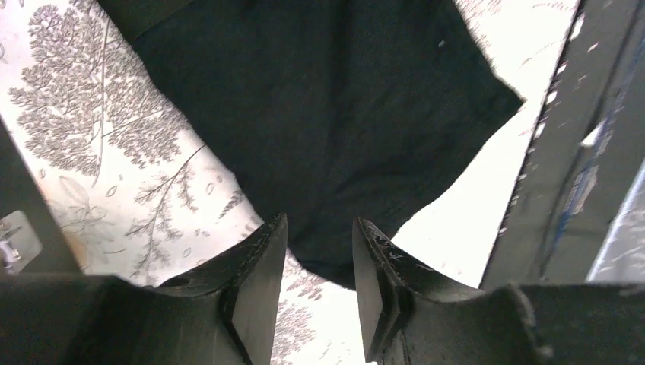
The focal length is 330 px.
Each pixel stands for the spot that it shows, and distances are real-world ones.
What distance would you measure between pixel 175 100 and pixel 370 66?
0.386ft

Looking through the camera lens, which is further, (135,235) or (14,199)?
(135,235)

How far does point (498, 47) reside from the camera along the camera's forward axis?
0.223 metres

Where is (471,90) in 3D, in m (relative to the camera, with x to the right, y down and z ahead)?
(0.097, -0.063, 0.215)

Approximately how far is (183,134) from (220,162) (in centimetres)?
2.8

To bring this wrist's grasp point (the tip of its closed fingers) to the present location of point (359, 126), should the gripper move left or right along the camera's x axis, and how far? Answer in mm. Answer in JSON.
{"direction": "right", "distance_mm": 25}

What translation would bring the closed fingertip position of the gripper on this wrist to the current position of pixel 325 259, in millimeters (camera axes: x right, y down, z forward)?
(3, 34, 85)

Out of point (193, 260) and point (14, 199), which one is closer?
point (14, 199)

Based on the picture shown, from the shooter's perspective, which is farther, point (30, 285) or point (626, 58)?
point (626, 58)

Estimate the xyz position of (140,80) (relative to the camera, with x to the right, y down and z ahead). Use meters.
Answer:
(-0.105, -0.060, 0.186)

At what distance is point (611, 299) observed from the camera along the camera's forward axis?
3.3 cm

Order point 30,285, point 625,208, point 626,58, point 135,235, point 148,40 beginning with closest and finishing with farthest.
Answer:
point 30,285
point 148,40
point 135,235
point 626,58
point 625,208

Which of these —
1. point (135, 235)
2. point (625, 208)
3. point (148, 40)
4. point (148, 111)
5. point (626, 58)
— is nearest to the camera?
point (148, 40)

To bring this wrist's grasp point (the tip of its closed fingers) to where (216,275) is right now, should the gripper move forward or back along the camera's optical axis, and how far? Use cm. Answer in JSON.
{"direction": "back", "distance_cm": 6.9}

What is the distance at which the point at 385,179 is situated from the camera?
0.223 meters

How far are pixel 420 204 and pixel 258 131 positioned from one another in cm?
11.9

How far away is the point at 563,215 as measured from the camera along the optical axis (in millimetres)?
289

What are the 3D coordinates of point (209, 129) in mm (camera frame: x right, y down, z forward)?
(-69, -34, 197)

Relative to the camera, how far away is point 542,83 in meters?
0.240

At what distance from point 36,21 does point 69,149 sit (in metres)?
0.067

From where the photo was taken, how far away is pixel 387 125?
0.701 ft

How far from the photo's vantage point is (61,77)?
177 mm

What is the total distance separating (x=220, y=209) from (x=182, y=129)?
0.190 feet

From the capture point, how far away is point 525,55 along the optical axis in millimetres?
229

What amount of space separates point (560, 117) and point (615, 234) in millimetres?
150

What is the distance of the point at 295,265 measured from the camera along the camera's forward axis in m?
0.252

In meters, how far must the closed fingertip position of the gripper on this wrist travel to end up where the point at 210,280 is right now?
0.076
